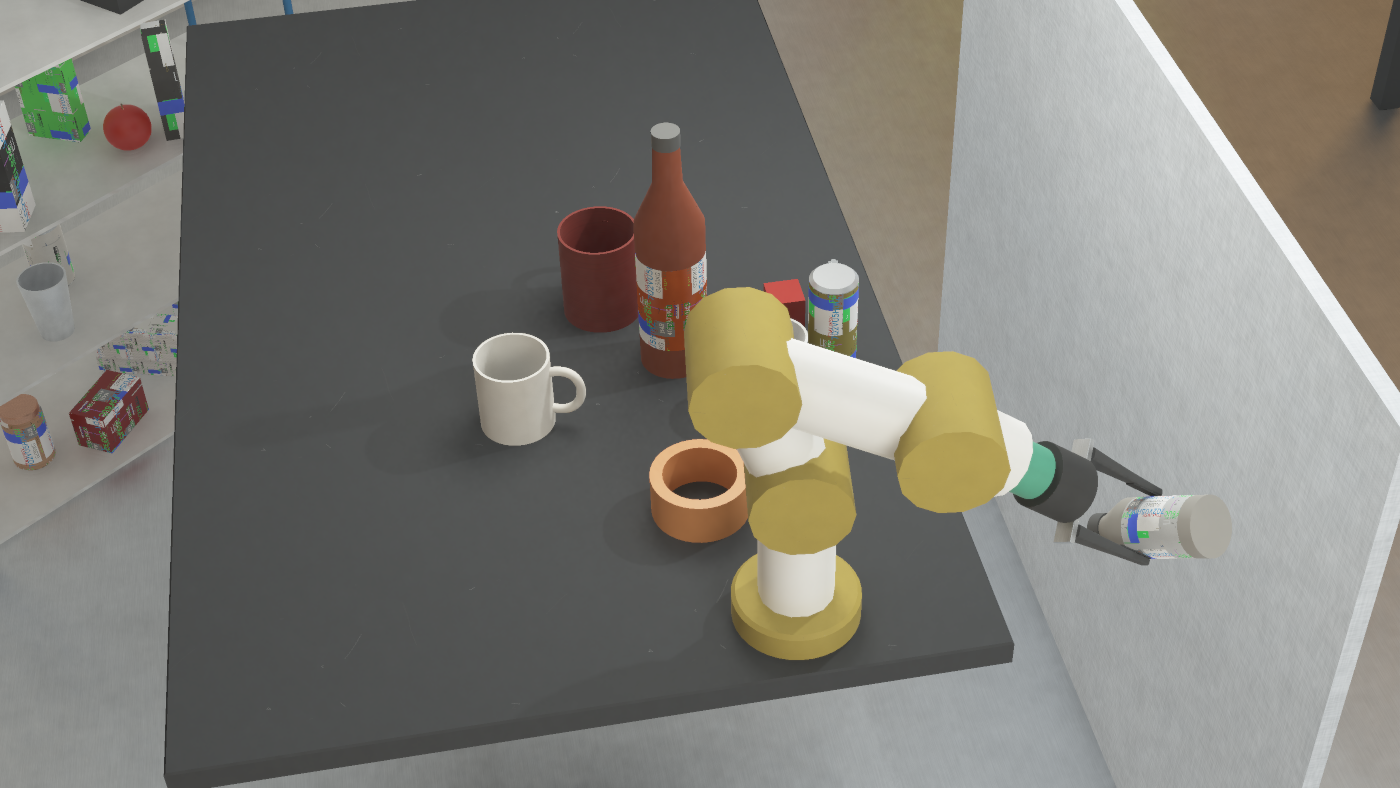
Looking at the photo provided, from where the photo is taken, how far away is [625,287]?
2.199 metres

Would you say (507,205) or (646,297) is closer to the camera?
(646,297)

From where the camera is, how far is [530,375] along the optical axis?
2124 millimetres

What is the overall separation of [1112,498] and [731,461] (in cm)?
78.9

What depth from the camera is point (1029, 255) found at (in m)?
2.814

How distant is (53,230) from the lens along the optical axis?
316.8 cm

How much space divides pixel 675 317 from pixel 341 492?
398 millimetres

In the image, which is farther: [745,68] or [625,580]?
[745,68]

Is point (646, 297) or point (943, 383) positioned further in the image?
point (646, 297)

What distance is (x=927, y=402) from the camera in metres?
1.662

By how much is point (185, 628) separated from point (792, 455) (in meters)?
0.635

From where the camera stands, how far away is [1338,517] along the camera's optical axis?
1.917 metres

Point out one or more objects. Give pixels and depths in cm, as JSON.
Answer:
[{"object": "mug", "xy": [598, 269], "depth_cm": 216.8}]

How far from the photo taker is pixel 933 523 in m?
1.988

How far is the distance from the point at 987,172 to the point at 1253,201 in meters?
0.965

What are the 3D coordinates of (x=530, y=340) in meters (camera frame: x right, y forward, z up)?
(-0.180, 2.088, 0.057)

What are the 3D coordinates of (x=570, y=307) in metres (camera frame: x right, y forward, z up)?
(-0.147, 2.224, 0.098)

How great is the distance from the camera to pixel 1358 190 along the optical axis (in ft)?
12.436
